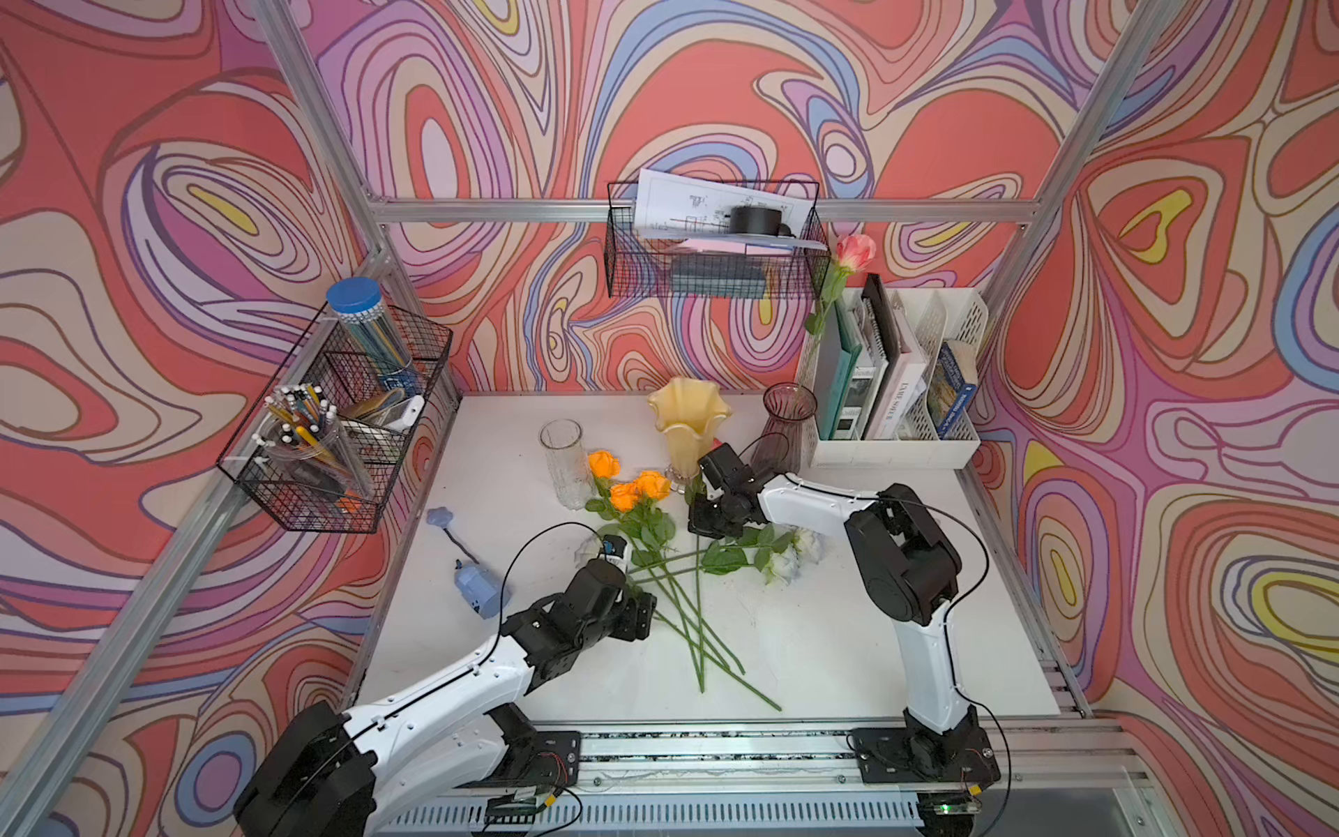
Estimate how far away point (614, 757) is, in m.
0.763
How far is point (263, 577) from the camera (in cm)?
70.4
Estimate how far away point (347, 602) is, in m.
0.882
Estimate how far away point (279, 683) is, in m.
0.725
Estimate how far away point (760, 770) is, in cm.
74.5
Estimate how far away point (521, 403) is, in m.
1.252
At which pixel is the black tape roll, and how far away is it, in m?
(763, 220), 0.837 m
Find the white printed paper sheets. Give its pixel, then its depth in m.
(665, 204), 0.869 m
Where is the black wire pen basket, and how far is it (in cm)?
(327, 447), 63.1 cm
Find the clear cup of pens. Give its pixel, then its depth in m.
(300, 426), 0.575 m
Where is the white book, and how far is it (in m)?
(908, 374), 0.916 m
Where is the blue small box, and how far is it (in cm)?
(949, 395), 103.0 cm
